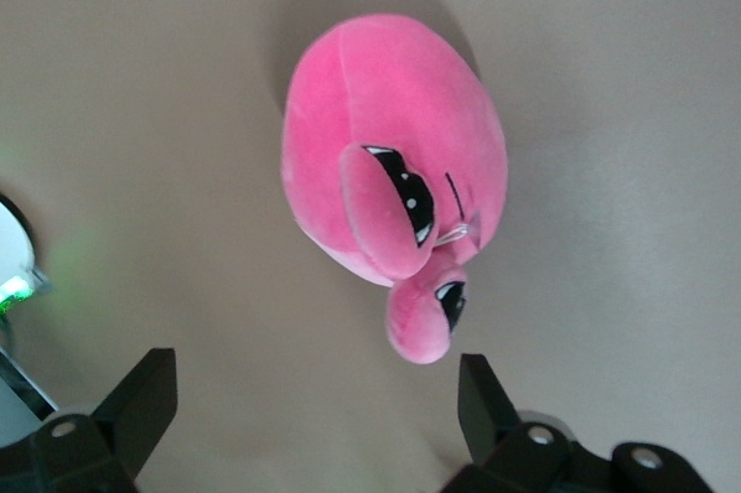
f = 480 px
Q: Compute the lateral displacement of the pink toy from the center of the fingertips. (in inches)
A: right: 1.3
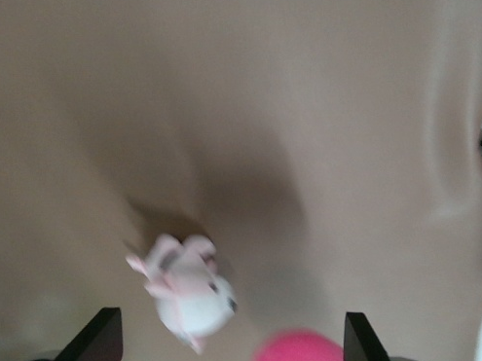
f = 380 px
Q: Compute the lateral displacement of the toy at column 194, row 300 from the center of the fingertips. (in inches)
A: left: 3.2
